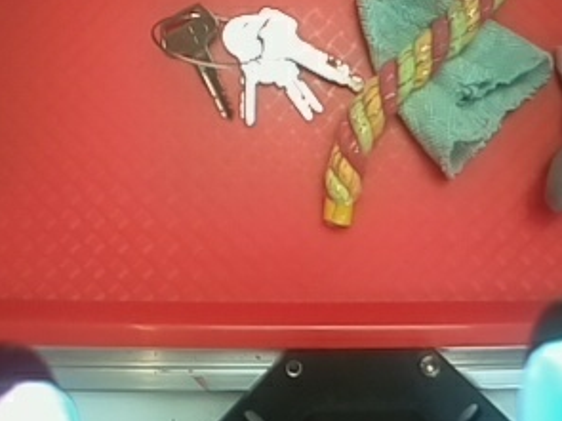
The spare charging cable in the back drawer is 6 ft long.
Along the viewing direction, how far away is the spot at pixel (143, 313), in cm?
28.7 centimeters from the camera.

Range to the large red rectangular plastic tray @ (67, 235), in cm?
29.4 centimeters.

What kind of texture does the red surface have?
It has a faint raised diamond-like crosshatch texture.

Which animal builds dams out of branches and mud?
Beavers build dams out of branches and mud.

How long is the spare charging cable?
The spare charging cable is 6 ft long.

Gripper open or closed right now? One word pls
Open

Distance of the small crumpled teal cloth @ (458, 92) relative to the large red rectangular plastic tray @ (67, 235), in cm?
They're about 19.0 centimeters apart.

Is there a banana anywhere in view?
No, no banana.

